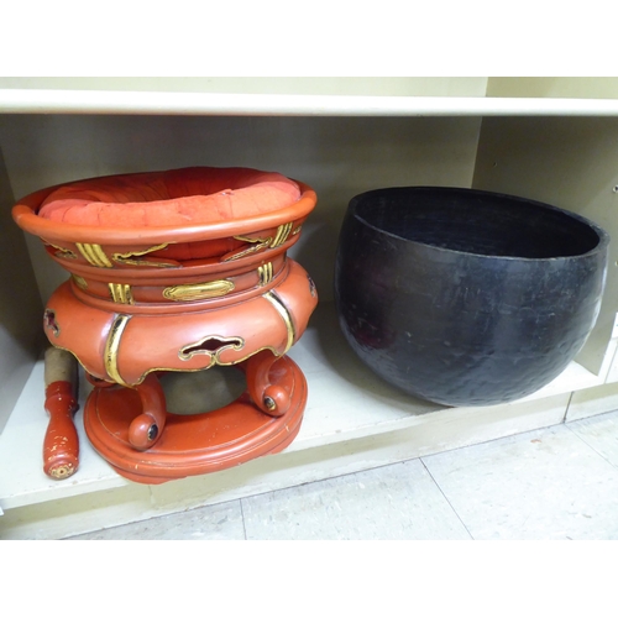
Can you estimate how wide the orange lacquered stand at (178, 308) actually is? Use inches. 15.7 in
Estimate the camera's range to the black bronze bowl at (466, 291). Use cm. 84.0 cm
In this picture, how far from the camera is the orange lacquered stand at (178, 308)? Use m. 0.798 m
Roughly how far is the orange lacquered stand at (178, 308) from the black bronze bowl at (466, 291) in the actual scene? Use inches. 15.3 in
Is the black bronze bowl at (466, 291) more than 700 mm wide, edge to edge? No
